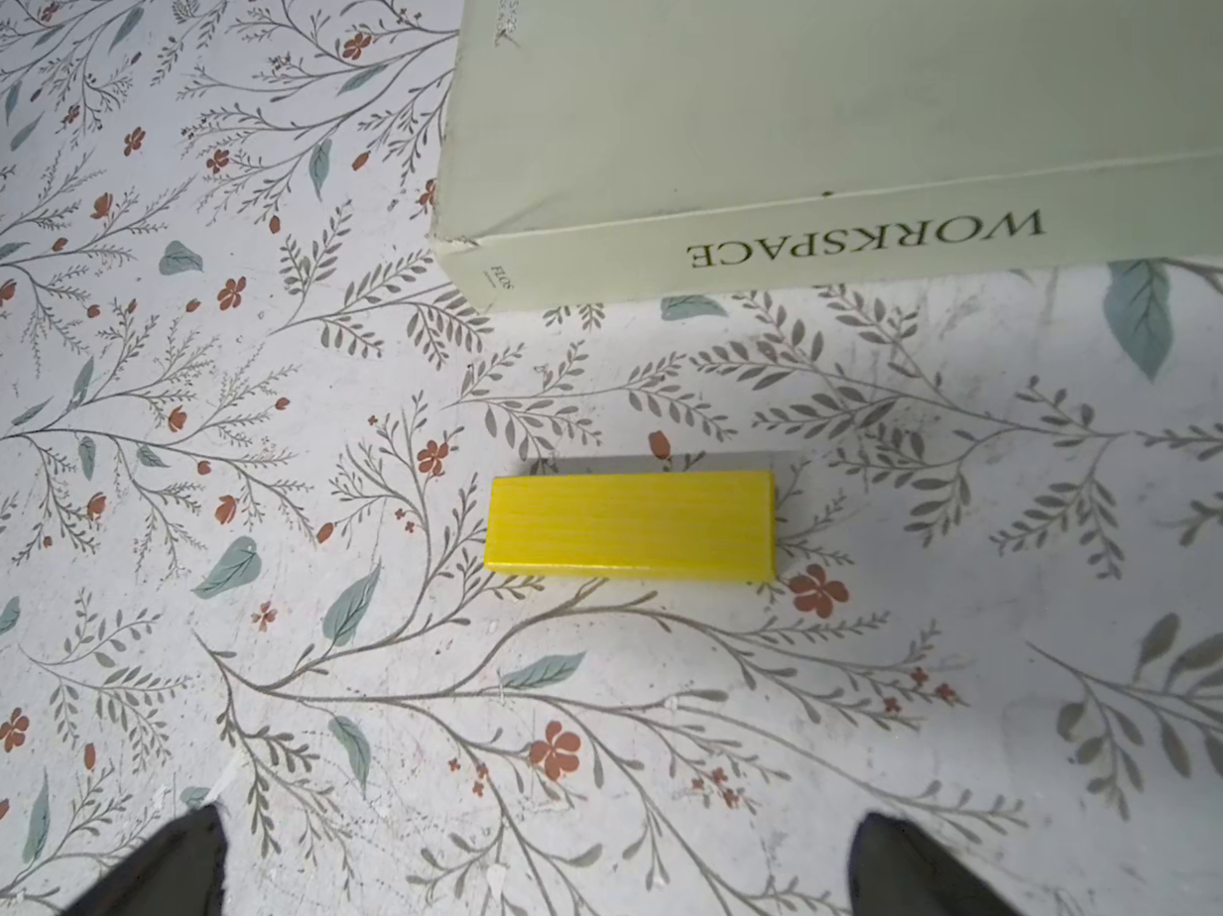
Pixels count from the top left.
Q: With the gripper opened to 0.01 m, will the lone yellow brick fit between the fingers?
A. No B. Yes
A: A
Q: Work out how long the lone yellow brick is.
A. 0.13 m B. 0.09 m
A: B
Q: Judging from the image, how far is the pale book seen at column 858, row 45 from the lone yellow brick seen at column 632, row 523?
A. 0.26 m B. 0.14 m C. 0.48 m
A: B
